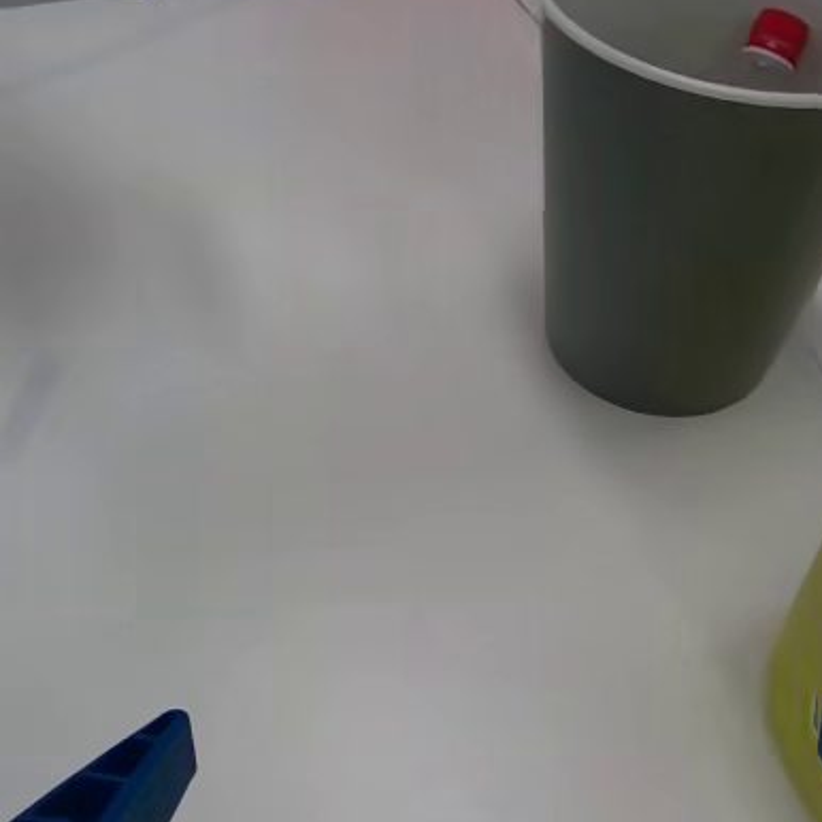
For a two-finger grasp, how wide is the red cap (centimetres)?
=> 3.1 centimeters
